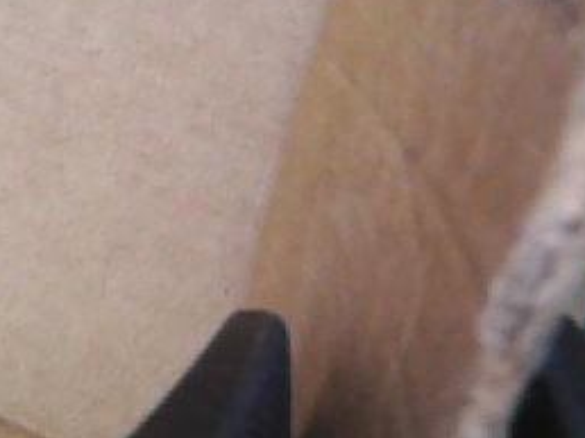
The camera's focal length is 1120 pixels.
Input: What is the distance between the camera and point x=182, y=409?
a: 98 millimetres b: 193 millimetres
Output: a
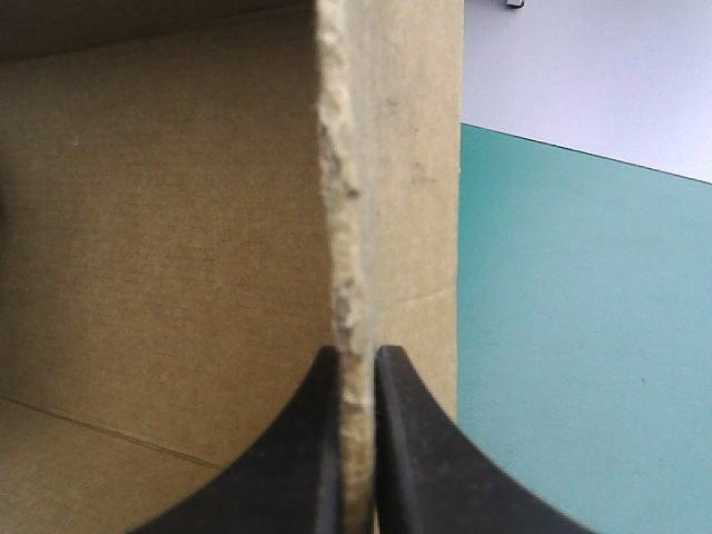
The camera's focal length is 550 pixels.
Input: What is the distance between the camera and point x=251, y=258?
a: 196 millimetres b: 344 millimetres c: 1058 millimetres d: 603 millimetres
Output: a
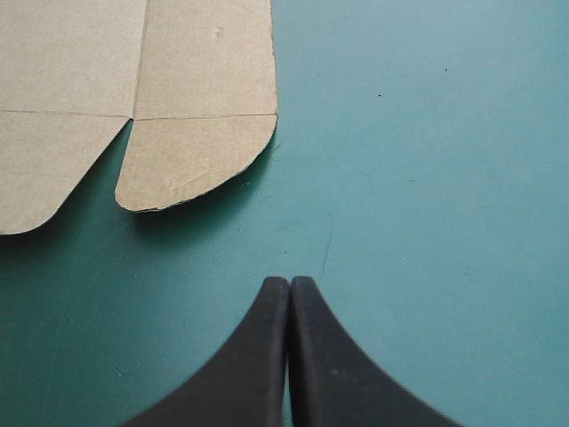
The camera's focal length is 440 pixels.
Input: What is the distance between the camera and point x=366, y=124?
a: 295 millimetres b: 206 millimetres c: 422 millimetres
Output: a
